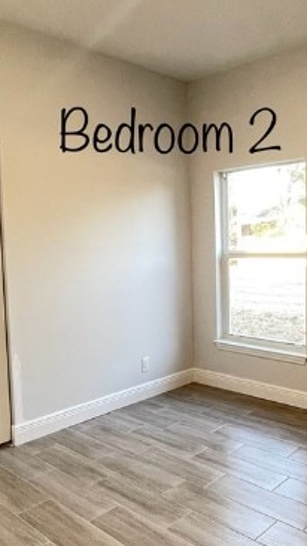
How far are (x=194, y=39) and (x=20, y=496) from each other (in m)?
3.14

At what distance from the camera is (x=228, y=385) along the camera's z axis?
4013 millimetres

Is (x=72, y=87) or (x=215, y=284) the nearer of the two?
(x=72, y=87)

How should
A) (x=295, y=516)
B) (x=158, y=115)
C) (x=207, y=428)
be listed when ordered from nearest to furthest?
(x=295, y=516), (x=207, y=428), (x=158, y=115)

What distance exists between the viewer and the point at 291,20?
2912 millimetres

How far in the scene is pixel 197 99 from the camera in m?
4.05

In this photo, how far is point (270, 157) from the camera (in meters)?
3.55

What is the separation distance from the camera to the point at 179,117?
4.10 meters

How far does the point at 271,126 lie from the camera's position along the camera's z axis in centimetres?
351

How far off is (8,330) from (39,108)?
153 centimetres

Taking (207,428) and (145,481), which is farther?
(207,428)

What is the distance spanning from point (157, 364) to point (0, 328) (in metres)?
1.48

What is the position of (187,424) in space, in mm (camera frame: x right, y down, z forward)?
(256, 1116, 3291)

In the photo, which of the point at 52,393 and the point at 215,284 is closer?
the point at 52,393

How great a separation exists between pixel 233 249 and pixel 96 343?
1.49m

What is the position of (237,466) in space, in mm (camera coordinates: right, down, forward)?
(508, 1150, 2636)

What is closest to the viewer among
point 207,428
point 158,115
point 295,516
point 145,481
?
point 295,516

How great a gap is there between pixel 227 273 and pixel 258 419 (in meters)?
1.36

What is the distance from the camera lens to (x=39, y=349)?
127 inches

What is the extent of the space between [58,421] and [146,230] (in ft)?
5.48

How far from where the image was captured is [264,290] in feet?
12.5

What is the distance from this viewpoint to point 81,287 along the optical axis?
11.3 ft

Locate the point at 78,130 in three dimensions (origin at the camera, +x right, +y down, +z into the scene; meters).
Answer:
(-0.54, -1.04, 3.37)
